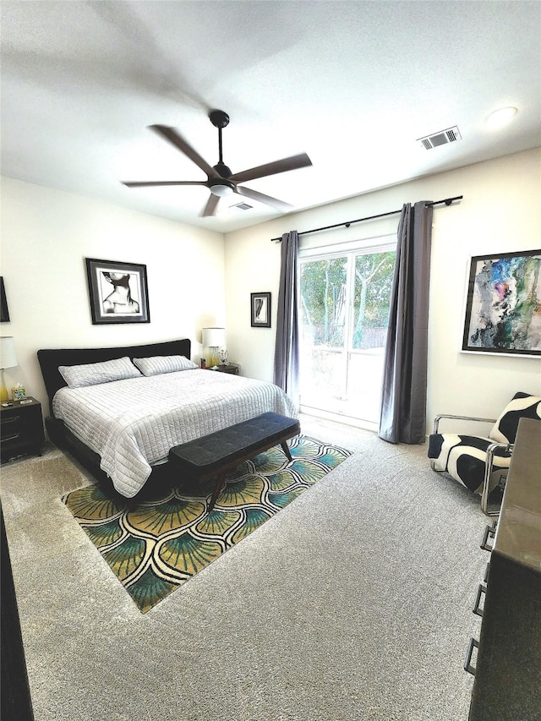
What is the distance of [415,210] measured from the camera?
305 cm

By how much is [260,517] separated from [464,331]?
2581 millimetres

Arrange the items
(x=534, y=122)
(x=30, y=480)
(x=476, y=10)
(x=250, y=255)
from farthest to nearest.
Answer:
(x=250, y=255), (x=30, y=480), (x=534, y=122), (x=476, y=10)

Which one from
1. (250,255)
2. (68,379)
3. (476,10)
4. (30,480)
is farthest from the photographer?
(250,255)

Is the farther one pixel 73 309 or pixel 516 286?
pixel 73 309

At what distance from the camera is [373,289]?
369 centimetres

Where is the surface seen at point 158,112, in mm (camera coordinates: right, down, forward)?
(-782, -1729, 2066)

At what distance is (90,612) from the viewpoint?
1470 mm

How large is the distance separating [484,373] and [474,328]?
17.7 inches

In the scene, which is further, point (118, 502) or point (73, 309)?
point (73, 309)

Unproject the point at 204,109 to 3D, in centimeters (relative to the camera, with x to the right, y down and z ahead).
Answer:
(-45, -173, 204)

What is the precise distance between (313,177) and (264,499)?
10.2 feet

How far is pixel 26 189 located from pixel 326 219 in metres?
3.38

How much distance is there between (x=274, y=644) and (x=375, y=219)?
12.5ft

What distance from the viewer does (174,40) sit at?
1.54m

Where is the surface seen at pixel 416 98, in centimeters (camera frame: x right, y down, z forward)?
(95, -171, 193)

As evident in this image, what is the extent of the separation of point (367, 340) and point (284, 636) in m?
3.10

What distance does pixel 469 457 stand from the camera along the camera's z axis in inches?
89.8

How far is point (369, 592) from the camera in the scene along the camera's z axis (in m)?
1.58

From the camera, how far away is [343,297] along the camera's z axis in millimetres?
3959

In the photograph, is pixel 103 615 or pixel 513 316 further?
pixel 513 316

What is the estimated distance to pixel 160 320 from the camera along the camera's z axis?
4.41m

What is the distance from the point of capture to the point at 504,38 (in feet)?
4.98
